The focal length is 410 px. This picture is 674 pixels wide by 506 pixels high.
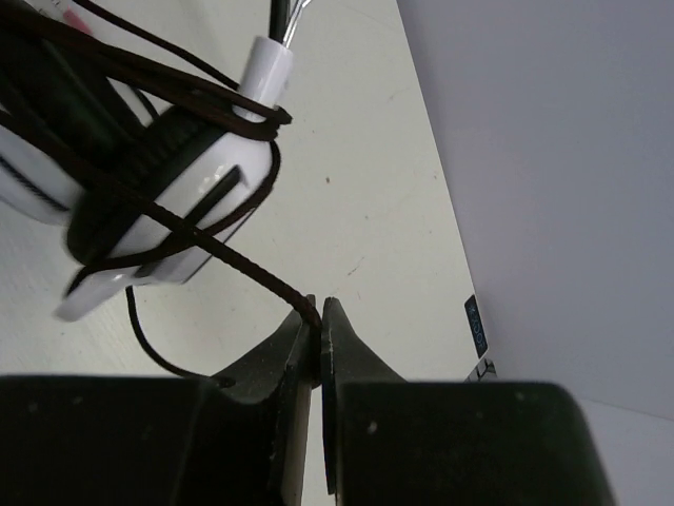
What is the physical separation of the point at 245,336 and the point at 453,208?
1.294ft

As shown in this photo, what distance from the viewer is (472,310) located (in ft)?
2.236

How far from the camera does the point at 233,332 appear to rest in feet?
1.310

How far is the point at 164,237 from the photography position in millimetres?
167

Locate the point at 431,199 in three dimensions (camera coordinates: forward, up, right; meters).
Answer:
(0.602, 0.087, 0.137)

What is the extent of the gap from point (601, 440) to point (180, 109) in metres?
0.668

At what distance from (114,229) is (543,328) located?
63.4cm

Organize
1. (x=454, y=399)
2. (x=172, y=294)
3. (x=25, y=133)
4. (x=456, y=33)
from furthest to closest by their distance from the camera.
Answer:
(x=456, y=33), (x=172, y=294), (x=25, y=133), (x=454, y=399)

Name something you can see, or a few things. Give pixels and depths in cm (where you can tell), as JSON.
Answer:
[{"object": "cable", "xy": [233, 260]}, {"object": "pale wall", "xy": [548, 158], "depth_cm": 51.5}, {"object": "headphones", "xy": [149, 170], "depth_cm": 16.1}]

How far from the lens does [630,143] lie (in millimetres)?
448

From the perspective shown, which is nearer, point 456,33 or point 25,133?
point 25,133

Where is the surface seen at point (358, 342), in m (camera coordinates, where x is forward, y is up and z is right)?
(0.098, -0.020, 0.005)

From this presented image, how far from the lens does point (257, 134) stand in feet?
0.566

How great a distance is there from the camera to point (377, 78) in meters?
0.525

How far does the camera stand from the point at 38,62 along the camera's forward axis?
0.505 feet

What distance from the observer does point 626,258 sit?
19.87 inches

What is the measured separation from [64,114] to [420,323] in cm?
50.9

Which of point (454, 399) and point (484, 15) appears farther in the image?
point (484, 15)
